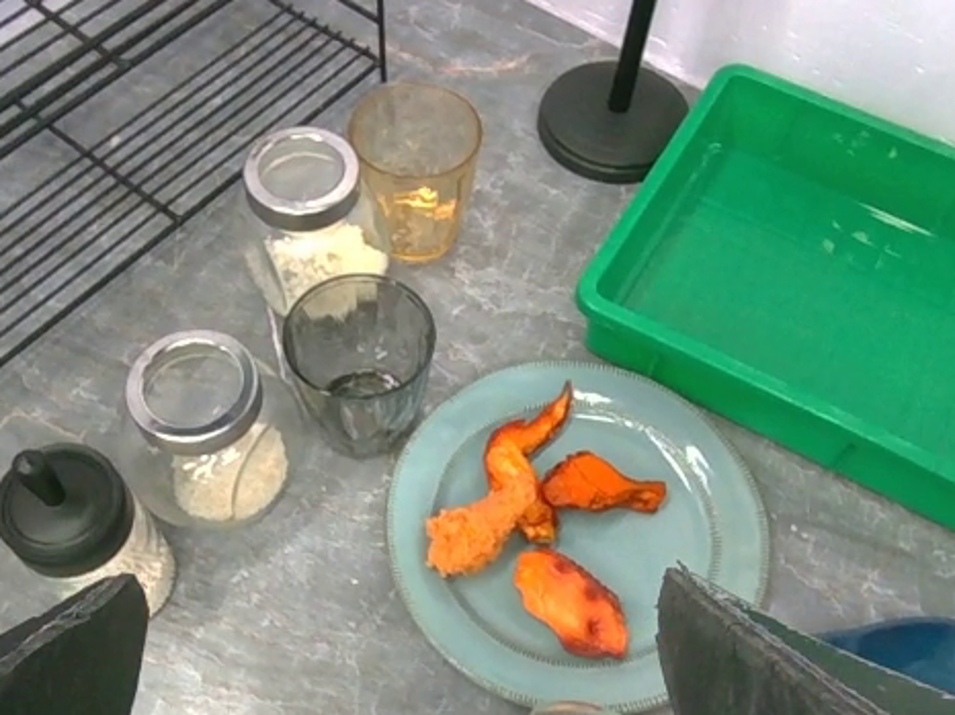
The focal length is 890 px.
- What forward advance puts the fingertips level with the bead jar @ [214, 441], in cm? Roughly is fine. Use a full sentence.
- Moving straight along its axis, the tool tip reaches the level of the bead jar @ [214, 441] after 22 centimetres.
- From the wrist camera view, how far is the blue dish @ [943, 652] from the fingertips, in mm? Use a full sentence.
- From the fingertips, the distance to the blue dish @ [943, 652] comes to 436 millimetres.
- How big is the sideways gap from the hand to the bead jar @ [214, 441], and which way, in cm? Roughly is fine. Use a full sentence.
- Laterally, the bead jar @ [214, 441] lies away from the gripper tips by 9 centimetres left.
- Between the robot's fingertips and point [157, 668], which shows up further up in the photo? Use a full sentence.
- In the photo, the robot's fingertips appear further up.
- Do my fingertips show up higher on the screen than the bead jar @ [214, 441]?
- No.
